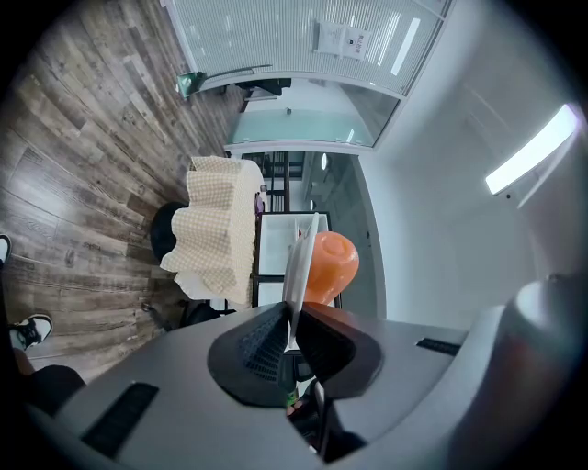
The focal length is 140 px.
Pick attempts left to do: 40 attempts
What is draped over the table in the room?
A pale checkered cloth is draped over the table.
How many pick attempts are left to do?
40 attempts
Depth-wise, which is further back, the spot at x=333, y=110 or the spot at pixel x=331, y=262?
the spot at x=333, y=110
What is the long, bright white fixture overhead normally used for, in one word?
Lighting
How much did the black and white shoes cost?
The photo can't show what the shoes cost.
